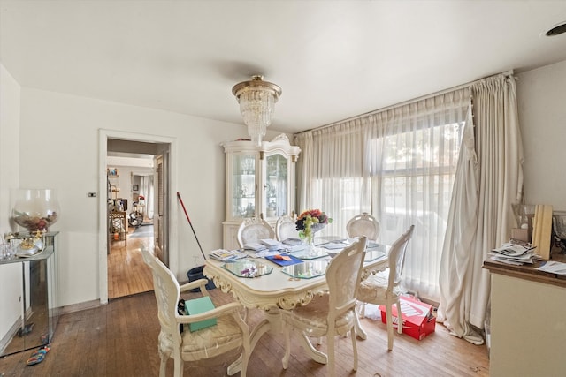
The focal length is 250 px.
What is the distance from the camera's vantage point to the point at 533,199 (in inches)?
81.0

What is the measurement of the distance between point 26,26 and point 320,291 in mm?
2472

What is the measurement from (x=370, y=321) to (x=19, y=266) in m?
3.41

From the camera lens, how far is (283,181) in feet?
12.9

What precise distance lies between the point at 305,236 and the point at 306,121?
2.05 meters

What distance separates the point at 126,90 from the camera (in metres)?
2.53

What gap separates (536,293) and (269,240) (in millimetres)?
1915

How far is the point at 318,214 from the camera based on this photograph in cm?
225

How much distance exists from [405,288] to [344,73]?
2443 mm

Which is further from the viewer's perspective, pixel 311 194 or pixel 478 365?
pixel 311 194

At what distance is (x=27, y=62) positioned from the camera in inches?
76.9

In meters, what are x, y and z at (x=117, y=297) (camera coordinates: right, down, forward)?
(-1.99, 1.32, 2.95)

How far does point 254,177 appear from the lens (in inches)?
144

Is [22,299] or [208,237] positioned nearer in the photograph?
[22,299]

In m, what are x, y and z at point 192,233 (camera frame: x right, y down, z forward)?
(-1.26, 0.63, 3.42)

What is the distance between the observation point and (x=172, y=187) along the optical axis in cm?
326

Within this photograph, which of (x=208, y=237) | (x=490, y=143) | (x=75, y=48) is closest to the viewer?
(x=75, y=48)

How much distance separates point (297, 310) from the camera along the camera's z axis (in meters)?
1.72

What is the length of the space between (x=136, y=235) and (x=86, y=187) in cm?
542

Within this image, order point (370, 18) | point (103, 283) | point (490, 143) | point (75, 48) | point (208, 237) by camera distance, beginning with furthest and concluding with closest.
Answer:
point (208, 237) > point (103, 283) > point (490, 143) > point (75, 48) > point (370, 18)

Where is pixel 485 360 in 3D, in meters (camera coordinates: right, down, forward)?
(1.55, 1.32, 1.88)

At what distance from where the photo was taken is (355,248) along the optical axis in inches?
59.2

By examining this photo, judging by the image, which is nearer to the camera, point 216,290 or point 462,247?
point 462,247
